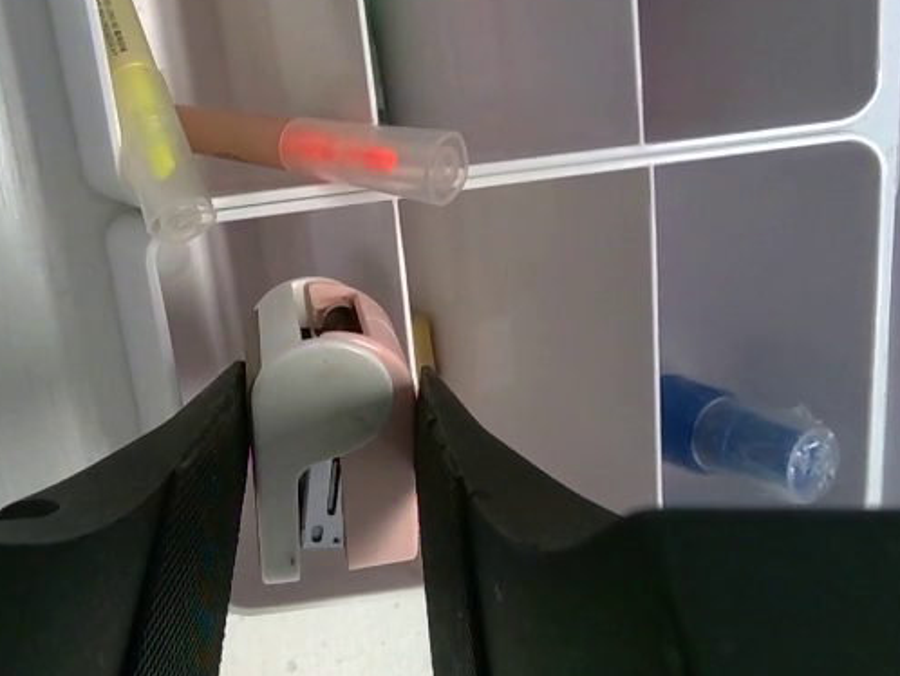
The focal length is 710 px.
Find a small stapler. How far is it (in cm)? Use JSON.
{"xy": [333, 389], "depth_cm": 12.4}
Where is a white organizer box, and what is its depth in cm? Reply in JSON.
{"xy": [658, 42], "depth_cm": 18.5}
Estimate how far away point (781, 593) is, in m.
0.031
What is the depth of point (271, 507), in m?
0.131
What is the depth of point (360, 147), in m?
0.135
